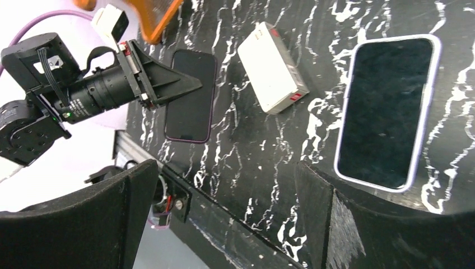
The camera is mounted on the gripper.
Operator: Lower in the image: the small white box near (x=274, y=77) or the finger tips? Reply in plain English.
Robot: In the image, the finger tips appear lower than the small white box near (x=274, y=77).
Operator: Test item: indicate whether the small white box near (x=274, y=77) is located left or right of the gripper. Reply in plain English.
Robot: Confirmed: right.
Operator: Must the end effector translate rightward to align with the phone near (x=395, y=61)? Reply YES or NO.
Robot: YES
